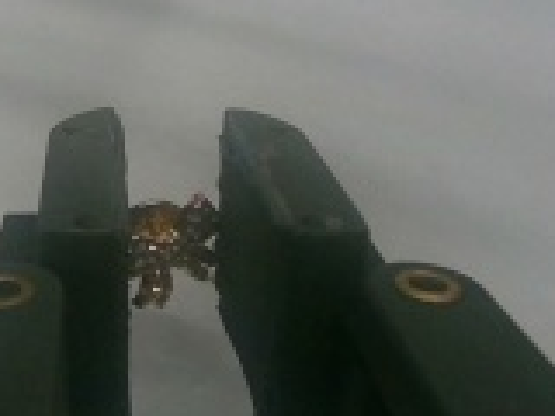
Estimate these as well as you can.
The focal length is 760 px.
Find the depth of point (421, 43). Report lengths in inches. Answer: Roughly 6.4 inches.
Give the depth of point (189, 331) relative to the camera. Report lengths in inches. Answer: The depth is 5.0 inches.
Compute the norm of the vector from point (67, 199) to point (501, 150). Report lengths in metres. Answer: I'd say 0.095 metres.
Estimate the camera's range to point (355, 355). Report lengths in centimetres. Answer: Around 8.1 centimetres.
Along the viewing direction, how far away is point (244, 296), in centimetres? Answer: About 9.3 centimetres.
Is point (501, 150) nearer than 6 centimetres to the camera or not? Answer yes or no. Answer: no
